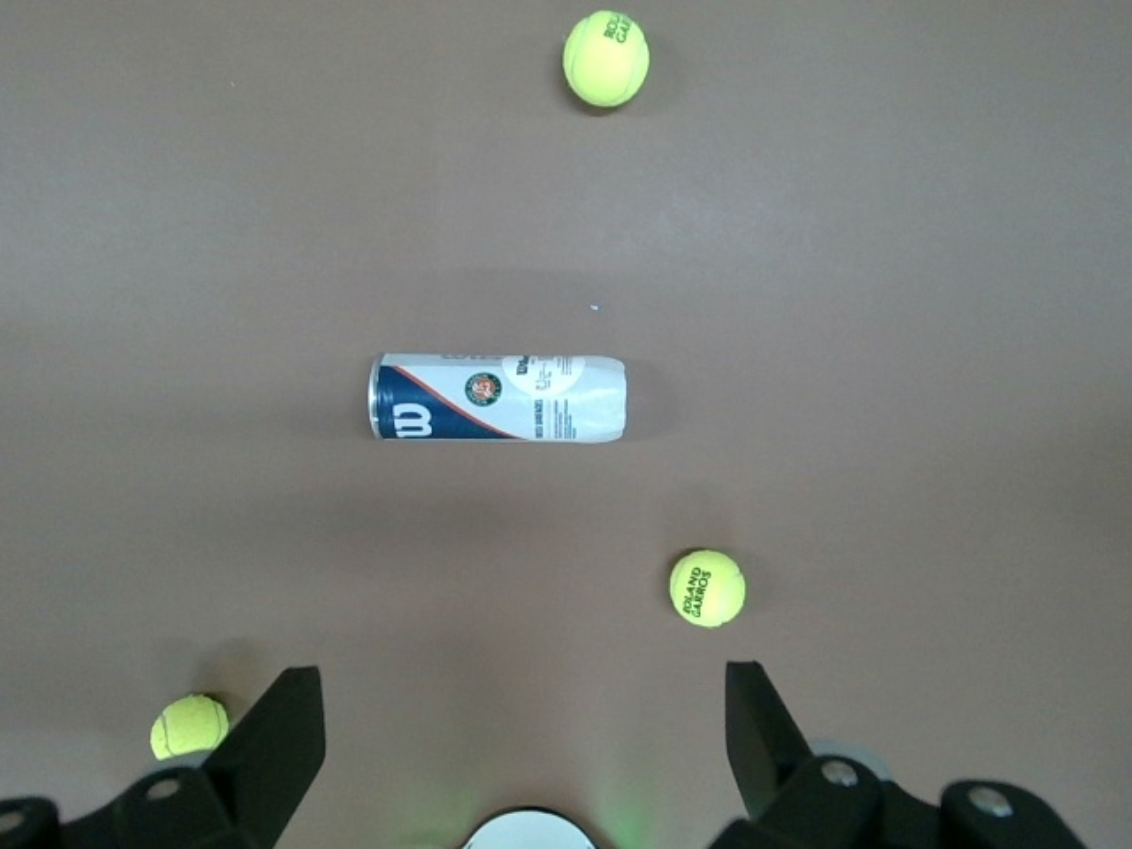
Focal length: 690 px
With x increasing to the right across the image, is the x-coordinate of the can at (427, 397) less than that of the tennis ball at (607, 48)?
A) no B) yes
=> B) yes
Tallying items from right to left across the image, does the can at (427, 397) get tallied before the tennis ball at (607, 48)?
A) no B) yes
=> A) no
